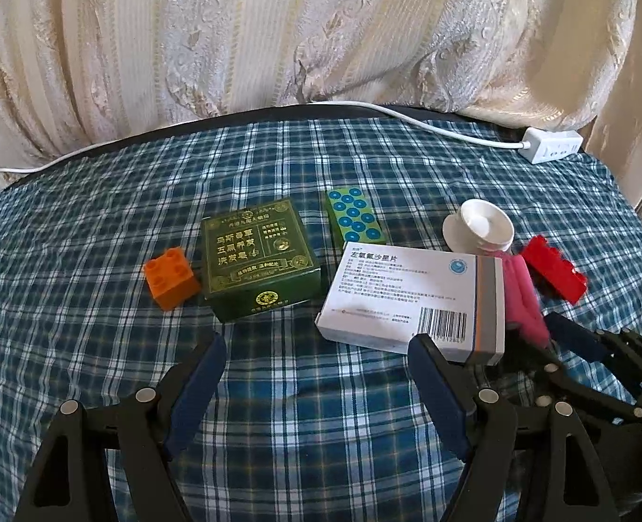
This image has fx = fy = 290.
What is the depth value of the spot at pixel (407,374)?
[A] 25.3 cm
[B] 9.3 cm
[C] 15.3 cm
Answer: [C] 15.3 cm
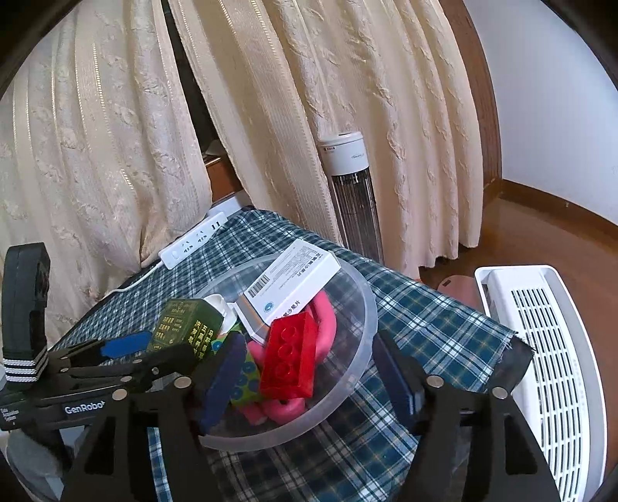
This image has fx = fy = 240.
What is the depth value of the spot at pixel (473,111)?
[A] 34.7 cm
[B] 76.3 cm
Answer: [B] 76.3 cm
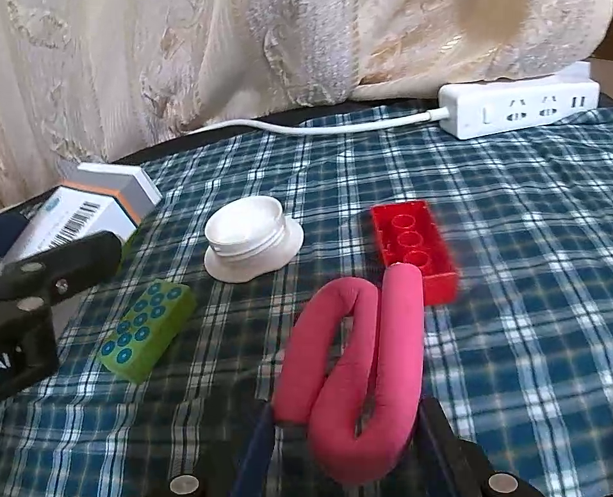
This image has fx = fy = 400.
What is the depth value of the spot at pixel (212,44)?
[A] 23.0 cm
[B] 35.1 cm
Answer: [B] 35.1 cm
